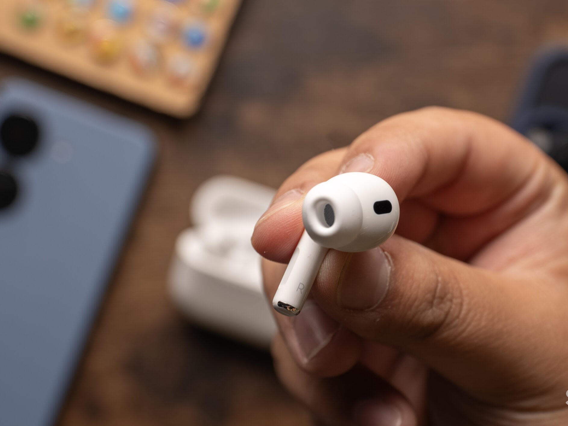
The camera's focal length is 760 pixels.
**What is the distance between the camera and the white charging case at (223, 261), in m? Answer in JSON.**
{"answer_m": 0.259}

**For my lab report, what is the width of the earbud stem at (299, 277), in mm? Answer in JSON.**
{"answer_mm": 6}

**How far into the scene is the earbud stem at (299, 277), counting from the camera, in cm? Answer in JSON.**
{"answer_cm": 14.2}

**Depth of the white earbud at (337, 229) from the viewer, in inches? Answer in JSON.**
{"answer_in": 5.1}

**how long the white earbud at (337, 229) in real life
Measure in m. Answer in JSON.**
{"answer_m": 0.030}

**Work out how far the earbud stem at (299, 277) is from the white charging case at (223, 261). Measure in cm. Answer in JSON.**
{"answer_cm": 12.2}

